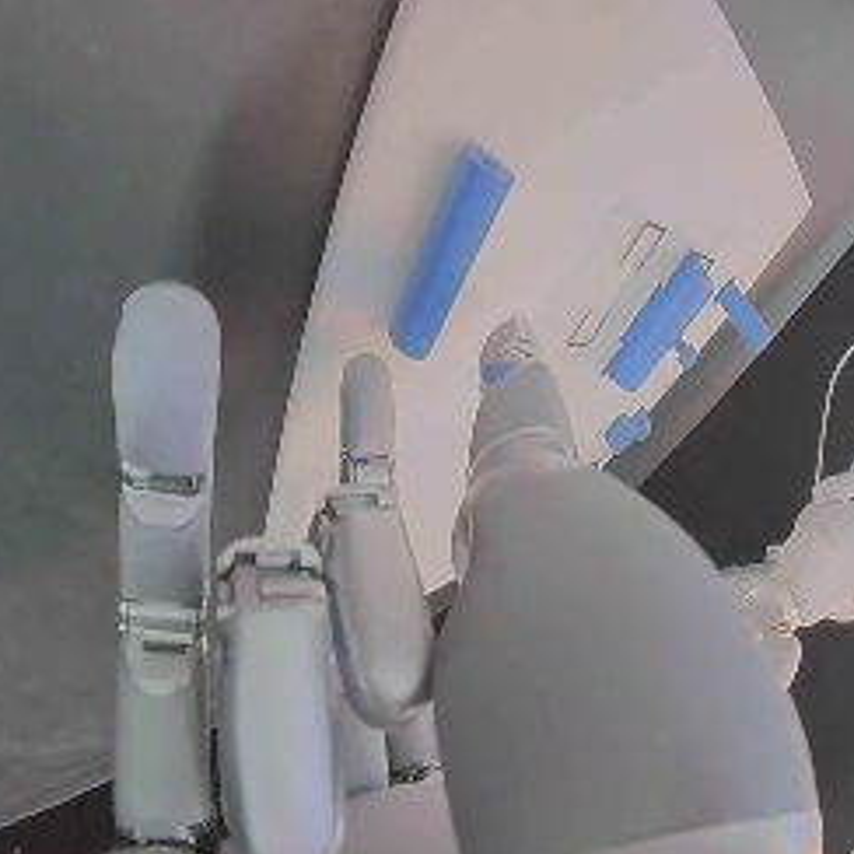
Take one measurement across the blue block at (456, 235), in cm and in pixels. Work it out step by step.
Actual size ≈ 4.8 cm
Edges: (405, 350), (491, 159)
Size in pixels = √((491 - 405)² + (350 - 159)²) = 209 px
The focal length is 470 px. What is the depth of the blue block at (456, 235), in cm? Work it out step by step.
Depth = focal length · actual size / size in pixels = 470 · 4.8 / 209 = 10.8 cm
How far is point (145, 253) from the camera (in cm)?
8.1
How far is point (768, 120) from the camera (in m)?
0.169
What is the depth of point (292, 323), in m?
0.123
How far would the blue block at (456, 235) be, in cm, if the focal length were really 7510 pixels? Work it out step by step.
Depth = focal length · actual size / size in pixels = 7510 · 4.8 / 209 = 172.5 cm
